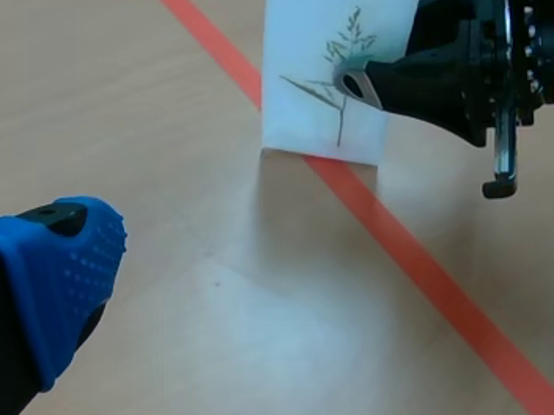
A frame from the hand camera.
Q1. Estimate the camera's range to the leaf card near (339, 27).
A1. Approximately 31.3 cm.

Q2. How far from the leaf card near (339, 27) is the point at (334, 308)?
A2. Looks like 14.8 cm.

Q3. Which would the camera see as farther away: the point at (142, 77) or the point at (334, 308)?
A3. The point at (142, 77) is deeper.

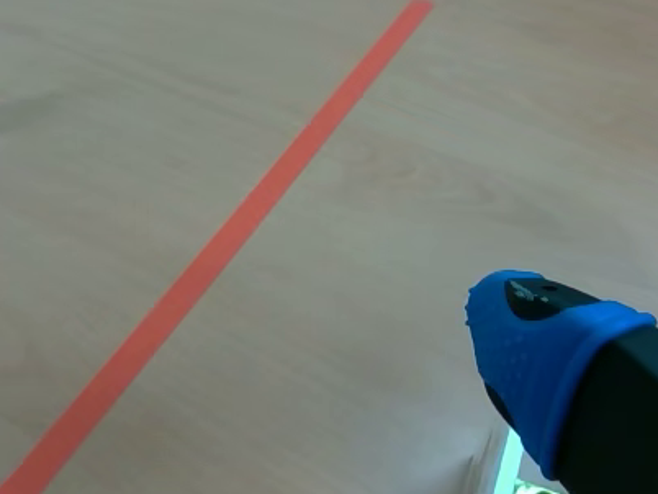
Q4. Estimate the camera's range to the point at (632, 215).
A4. Approximately 40.1 cm.

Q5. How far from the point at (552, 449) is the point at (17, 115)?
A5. Looks like 49.2 cm.

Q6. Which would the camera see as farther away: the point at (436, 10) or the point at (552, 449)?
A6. The point at (436, 10) is deeper.

